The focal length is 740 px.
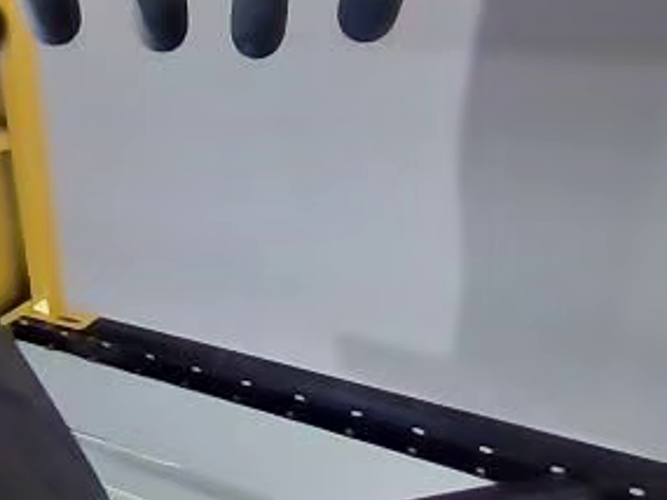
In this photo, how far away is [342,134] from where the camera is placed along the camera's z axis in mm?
657

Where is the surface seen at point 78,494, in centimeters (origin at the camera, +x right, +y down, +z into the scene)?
(-3.9, 3.8, 11.1)

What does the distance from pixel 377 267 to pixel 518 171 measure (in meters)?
0.149

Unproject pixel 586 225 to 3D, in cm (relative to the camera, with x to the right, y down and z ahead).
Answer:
(18.9, -2.0, 62.3)

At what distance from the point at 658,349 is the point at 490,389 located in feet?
0.453

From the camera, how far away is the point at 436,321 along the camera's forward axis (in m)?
0.700

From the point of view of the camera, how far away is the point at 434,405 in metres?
0.741

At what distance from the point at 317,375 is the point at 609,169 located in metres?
0.338

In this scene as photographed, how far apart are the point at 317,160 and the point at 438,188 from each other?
0.108 metres

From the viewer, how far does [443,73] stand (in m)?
0.608

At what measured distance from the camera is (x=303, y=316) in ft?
2.471

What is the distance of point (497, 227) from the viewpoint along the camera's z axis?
2.119ft

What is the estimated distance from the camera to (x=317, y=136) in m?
0.665

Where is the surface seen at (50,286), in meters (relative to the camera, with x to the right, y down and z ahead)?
(-0.317, 0.042, 0.791)

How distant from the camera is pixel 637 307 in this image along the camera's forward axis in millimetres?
633

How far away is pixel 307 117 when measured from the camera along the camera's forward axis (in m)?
0.660

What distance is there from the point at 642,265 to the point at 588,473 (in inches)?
7.30
